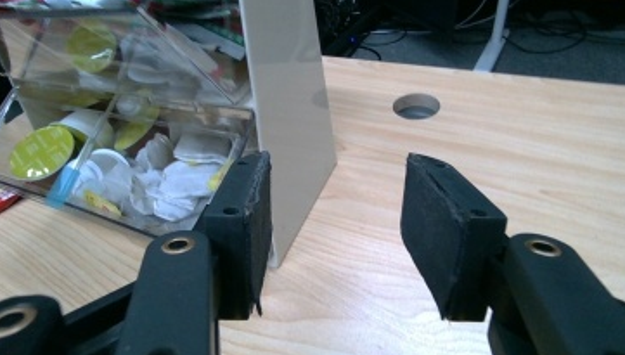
Input: camera to the spot at pixel [82, 11] distance pls
A rough figure will do.
Output: 167mm
Input: What's the straight distance from the spot at pixel [184, 30] over to the box at [283, 83]? A rough figure will do.
Output: 68mm
Input: Need depth of the box at [283, 83] from the camera. A rough figure will do.
Output: 247mm
Input: Is the separation between the spot at pixel [378, 25] and the camera under 3900mm?
Output: Yes
